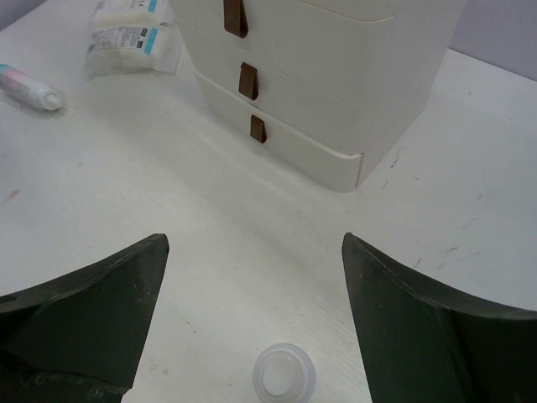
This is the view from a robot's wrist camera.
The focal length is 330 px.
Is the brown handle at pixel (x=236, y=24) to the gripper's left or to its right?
Left.
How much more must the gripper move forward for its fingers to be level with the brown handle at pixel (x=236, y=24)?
22 centimetres.
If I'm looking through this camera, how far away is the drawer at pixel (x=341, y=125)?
31 centimetres.
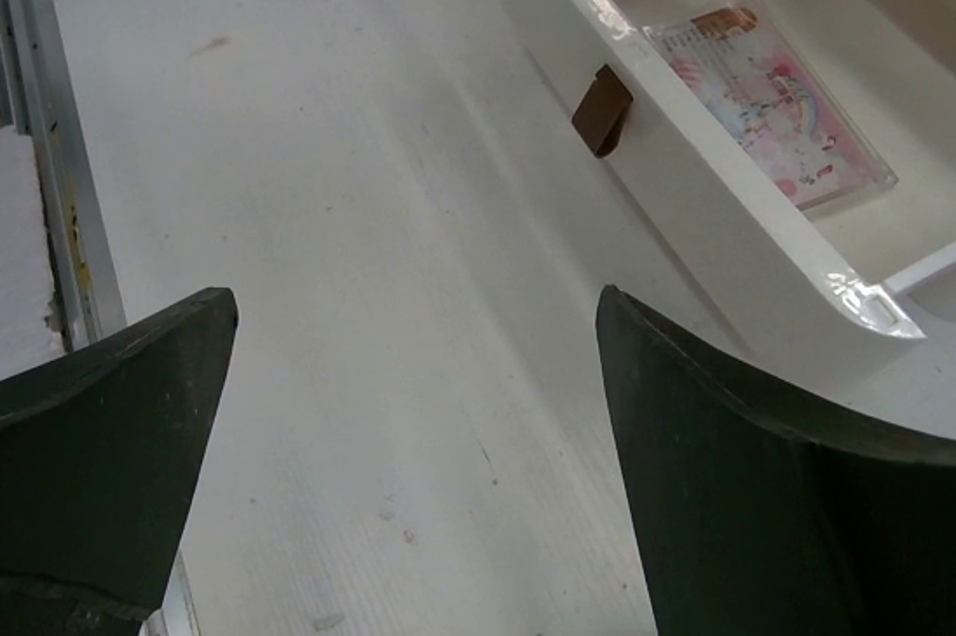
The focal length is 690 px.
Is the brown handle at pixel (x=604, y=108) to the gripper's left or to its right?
Right.
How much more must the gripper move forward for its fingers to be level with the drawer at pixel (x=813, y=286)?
4 centimetres.
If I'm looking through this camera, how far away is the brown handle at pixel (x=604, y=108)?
28 centimetres.
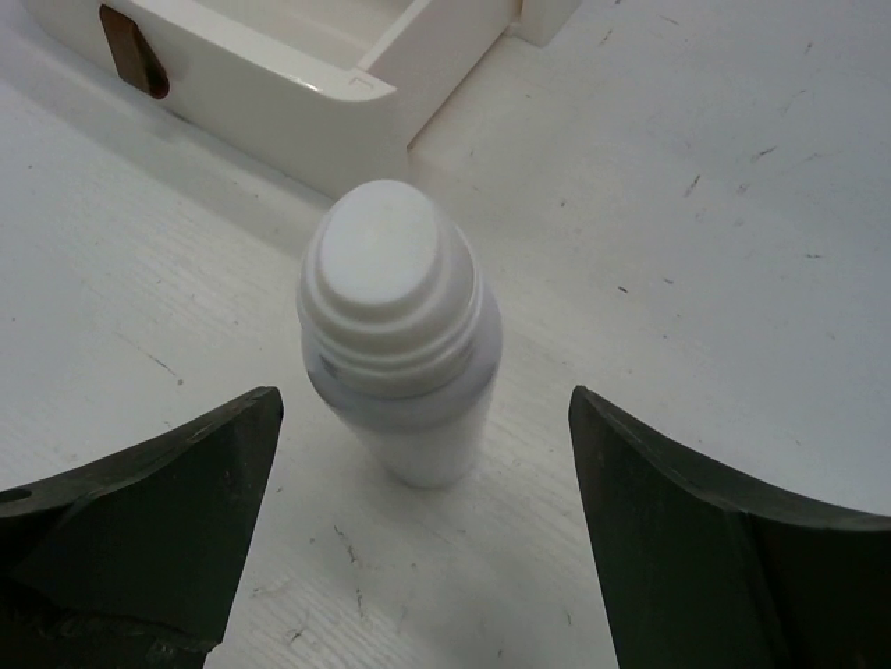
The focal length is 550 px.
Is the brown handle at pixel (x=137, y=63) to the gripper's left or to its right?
Left.
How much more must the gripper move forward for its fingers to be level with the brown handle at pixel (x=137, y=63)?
17 centimetres.
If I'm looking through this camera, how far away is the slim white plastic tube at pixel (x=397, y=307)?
8 centimetres.
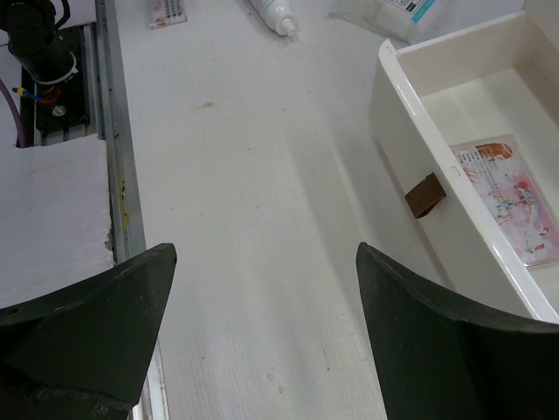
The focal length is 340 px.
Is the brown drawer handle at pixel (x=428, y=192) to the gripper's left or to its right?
Right.
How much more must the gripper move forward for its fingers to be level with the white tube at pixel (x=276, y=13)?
44 centimetres.
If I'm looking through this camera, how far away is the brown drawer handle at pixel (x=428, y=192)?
25 centimetres.
